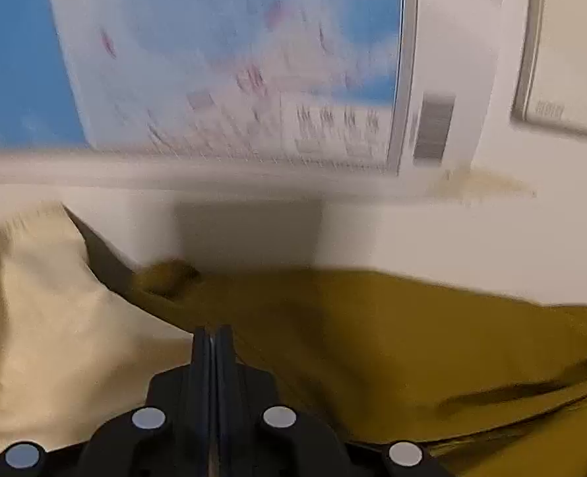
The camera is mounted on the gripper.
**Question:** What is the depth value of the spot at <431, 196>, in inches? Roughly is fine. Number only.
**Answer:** 5

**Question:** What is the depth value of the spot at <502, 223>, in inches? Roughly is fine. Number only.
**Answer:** 5

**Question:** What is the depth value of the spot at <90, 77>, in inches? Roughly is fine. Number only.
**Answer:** 5

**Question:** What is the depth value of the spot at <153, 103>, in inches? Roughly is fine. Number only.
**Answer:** 5

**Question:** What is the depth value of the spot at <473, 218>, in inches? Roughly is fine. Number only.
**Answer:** 5

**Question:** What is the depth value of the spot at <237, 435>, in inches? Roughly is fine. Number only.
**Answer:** 3

